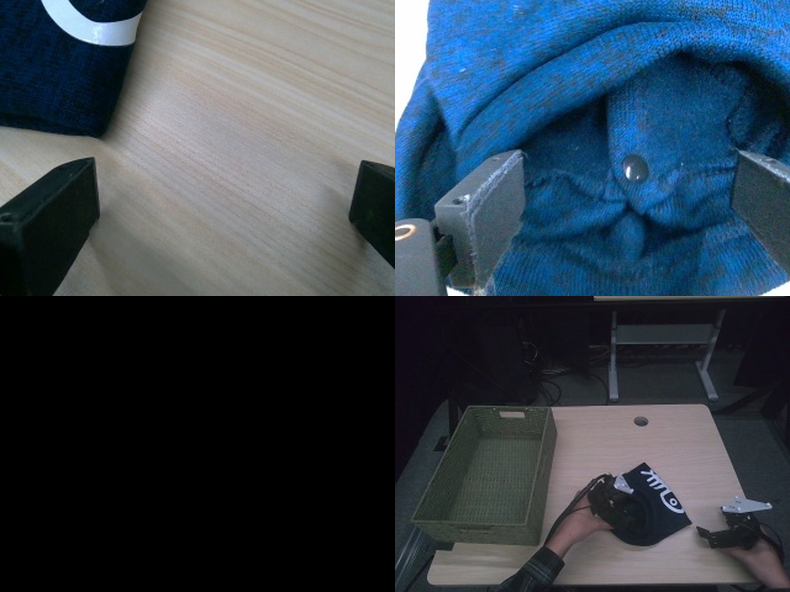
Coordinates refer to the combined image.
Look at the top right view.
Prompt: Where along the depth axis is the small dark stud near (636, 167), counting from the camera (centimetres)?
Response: Around 9.9 cm.

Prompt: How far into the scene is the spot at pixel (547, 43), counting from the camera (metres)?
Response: Around 0.091 m.

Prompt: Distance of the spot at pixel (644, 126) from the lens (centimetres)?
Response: Around 10.0 cm.

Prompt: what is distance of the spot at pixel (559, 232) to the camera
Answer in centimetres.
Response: Around 9.7 cm.

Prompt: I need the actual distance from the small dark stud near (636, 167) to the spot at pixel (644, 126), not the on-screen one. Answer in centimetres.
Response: Around 1.6 cm.

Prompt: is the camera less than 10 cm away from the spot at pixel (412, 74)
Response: No.

